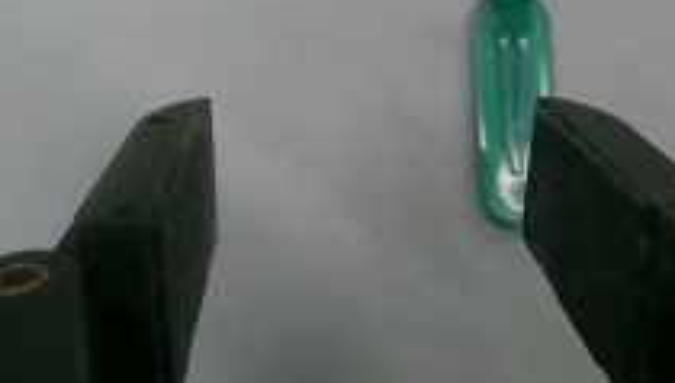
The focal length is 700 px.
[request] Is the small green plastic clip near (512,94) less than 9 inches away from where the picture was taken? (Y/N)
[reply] Y
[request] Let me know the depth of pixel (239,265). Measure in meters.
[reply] ~0.134 meters
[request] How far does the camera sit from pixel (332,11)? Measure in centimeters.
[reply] ~13.7 centimeters
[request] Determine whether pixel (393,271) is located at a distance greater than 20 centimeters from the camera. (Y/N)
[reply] N
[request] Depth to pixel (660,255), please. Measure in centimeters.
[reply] ~7.2 centimeters
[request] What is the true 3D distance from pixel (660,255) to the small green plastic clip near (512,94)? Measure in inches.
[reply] ~2.6 inches
